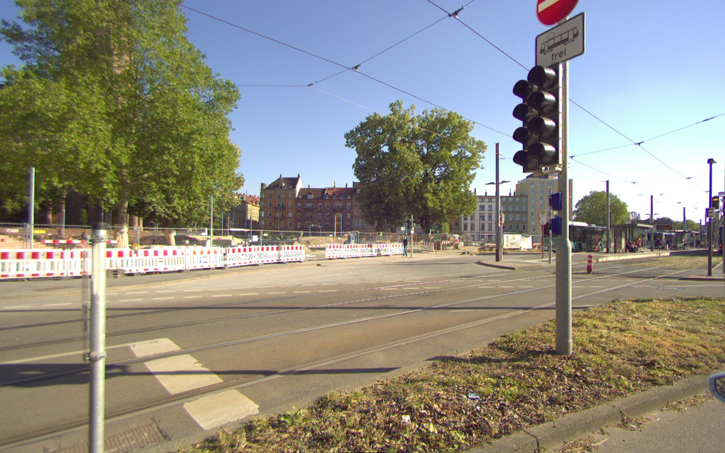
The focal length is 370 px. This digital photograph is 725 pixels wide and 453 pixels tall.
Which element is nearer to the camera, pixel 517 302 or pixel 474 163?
pixel 517 302

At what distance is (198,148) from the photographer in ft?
93.2

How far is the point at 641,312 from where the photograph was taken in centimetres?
653

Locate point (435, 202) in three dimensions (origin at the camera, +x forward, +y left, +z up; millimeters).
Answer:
(51279, -9639, 3536)

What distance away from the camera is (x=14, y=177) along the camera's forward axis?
22801 millimetres

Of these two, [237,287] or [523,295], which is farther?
[237,287]

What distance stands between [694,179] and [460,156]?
44.6 m

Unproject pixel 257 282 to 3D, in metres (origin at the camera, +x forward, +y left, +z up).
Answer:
(11.77, 3.41, -1.63)

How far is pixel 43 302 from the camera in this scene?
8.05 metres

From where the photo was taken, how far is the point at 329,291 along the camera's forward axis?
31.8 feet

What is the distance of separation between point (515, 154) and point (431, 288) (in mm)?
6435

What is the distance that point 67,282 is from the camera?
11.0 m

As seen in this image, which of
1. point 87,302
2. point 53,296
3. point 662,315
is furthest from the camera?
point 53,296

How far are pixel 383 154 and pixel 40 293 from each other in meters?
43.7

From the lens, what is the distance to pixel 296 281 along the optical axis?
12119 mm

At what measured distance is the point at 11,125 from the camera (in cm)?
2256

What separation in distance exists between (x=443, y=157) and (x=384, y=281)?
44.1 m

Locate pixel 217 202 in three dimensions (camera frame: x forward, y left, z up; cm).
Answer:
(4312, 1715, 292)

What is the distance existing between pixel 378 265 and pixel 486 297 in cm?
1032

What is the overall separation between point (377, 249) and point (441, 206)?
2231 cm

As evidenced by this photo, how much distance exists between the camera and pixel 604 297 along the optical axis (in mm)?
8956

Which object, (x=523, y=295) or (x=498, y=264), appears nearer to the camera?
(x=523, y=295)

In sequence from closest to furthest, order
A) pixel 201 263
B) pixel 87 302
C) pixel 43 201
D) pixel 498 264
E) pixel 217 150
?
pixel 87 302 < pixel 201 263 < pixel 498 264 < pixel 217 150 < pixel 43 201
